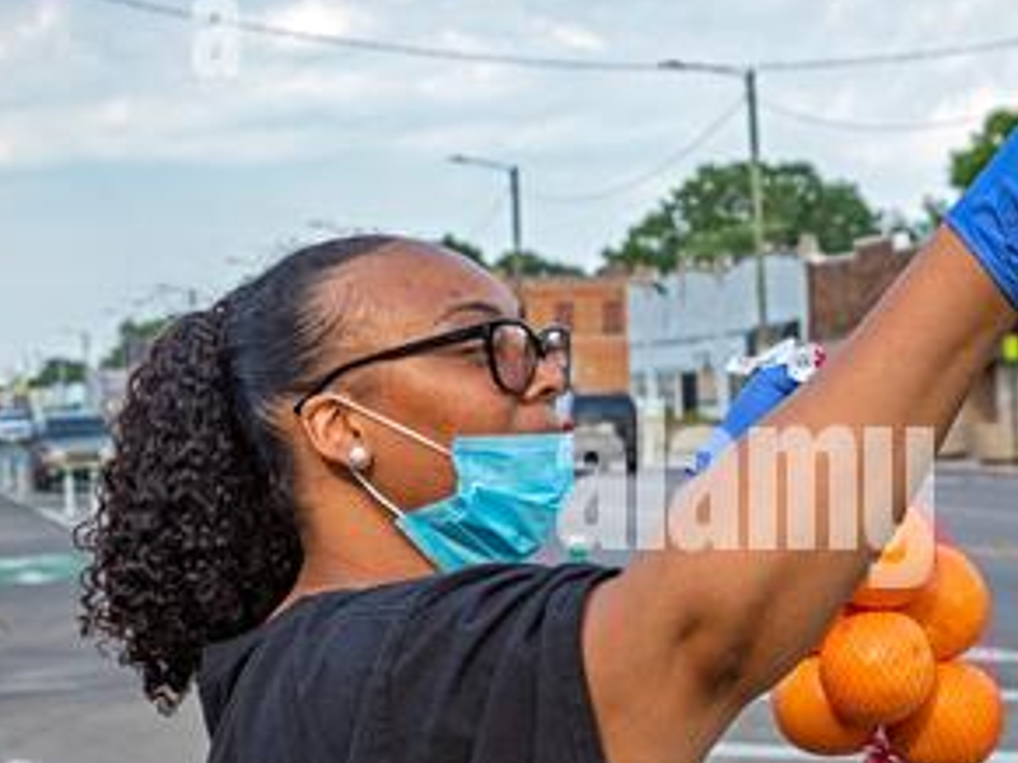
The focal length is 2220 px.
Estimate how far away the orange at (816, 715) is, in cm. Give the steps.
Edges: (797, 665), (859, 752)
Physical span ≈ 12.1 cm
Span in the image = sqrt((859 - 797)^2 + (752 - 665)^2) = 107 px
Depth = focal length * physical span / span in the image = 2220 * 12.1 / 107 = 251.0 cm
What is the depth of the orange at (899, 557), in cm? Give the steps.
Edges: (931, 514), (867, 609)
Physical span ≈ 12.8 cm
Span in the image = sqrt((931 - 867)^2 + (609 - 514)^2) = 115 px
Depth = focal length * physical span / span in the image = 2220 * 12.8 / 115 = 247.1 cm
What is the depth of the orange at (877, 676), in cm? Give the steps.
Edges: (819, 669), (935, 669)
Physical span ≈ 12.7 cm
Span in the image = 935 - 819 = 116 px
Depth = focal length * physical span / span in the image = 2220 * 12.7 / 116 = 243.1 cm
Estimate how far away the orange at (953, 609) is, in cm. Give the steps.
Edges: (978, 567), (935, 656)
Physical span ≈ 11.3 cm
Span in the image = sqrt((978 - 935)^2 + (656 - 567)^2) = 99 px
Depth = focal length * physical span / span in the image = 2220 * 11.3 / 99 = 253.4 cm
